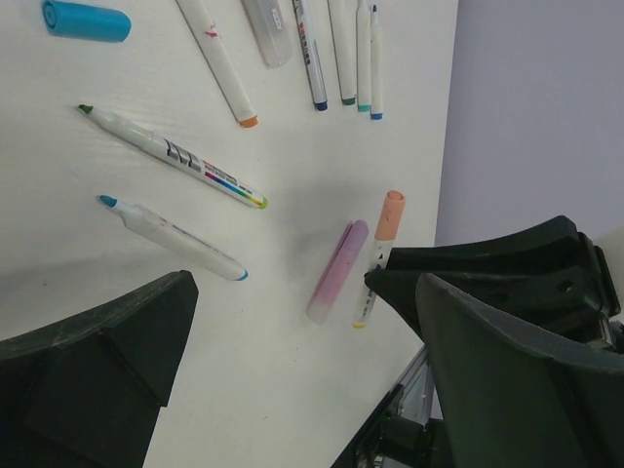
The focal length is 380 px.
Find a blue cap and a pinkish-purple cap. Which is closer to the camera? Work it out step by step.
Blue cap: at (86, 19), depth ≈ 15.3 cm
Pinkish-purple cap: at (332, 274), depth ≈ 37.7 cm
Compare the depths: 15.3 < 37.7
Closer: blue cap
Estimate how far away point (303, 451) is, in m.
0.389
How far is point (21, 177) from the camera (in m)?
0.148
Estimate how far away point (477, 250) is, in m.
0.241
